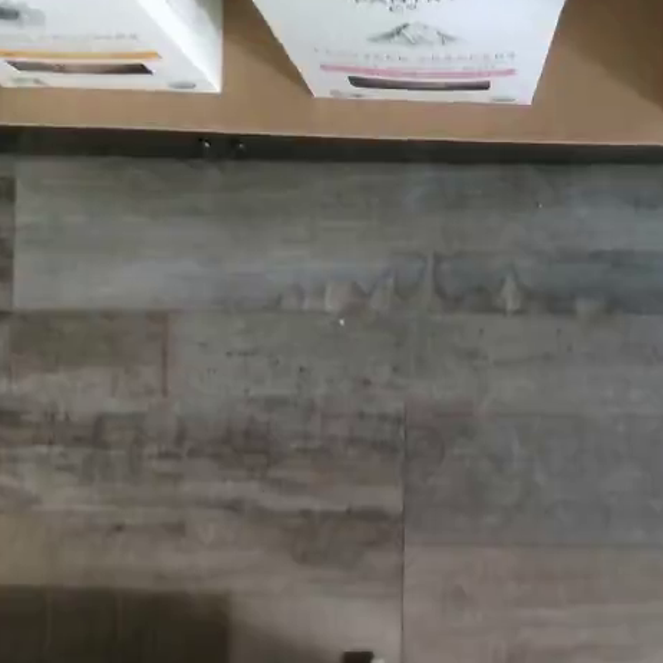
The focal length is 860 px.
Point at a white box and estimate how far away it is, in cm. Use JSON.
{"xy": [403, 38], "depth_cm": 36.4}
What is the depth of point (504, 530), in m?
0.539
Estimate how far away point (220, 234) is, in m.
0.546
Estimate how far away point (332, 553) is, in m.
0.541
